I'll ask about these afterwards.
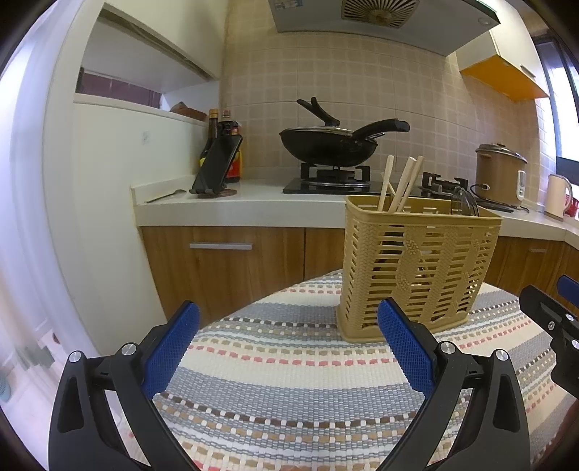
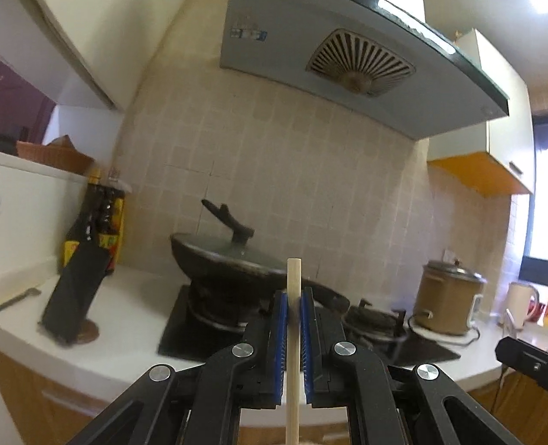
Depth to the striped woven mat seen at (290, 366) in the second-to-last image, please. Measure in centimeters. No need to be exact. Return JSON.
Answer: {"value_cm": 19}
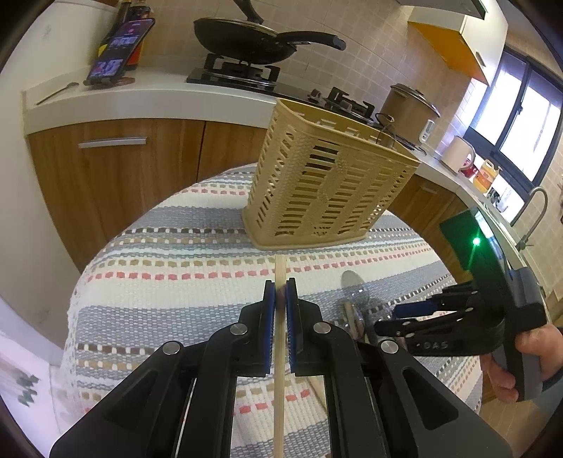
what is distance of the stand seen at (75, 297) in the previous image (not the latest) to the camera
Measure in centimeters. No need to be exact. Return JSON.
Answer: {"value_cm": 31}
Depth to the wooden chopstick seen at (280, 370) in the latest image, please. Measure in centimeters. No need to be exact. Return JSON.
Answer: {"value_cm": 11}
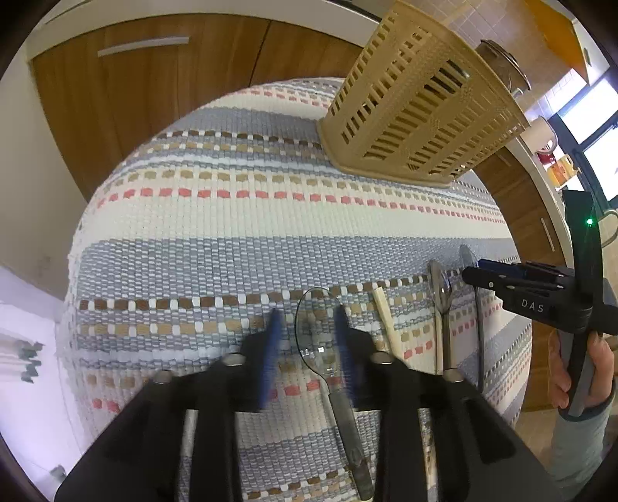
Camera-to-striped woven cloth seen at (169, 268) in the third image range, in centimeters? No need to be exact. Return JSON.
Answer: {"value_cm": 19}
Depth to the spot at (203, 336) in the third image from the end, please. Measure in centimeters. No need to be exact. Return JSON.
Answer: {"value_cm": 46}
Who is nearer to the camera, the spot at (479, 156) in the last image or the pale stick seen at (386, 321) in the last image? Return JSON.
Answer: {"value": "pale stick seen at (386, 321) in the last image"}
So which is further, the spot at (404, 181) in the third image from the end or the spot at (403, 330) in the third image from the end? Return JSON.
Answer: {"value": "spot at (404, 181) in the third image from the end"}
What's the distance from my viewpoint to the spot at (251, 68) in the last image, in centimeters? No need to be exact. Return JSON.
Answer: {"value_cm": 27}
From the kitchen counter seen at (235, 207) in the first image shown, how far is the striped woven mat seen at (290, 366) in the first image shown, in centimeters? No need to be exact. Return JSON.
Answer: {"value_cm": 30}
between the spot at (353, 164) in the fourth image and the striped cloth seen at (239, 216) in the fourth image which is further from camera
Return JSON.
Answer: {"value": "spot at (353, 164) in the fourth image"}
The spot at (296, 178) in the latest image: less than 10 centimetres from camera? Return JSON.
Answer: {"value": false}
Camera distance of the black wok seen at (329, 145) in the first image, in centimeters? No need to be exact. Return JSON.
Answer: {"value_cm": 55}
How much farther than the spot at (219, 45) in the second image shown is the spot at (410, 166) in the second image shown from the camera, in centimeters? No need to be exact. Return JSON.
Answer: {"value_cm": 20}
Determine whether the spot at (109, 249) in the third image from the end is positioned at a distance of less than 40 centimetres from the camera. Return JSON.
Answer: {"value": false}
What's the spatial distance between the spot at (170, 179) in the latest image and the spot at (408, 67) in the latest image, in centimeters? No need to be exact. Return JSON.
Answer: {"value_cm": 17}
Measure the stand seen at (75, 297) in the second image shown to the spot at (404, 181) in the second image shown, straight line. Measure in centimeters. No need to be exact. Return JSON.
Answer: {"value_cm": 116}
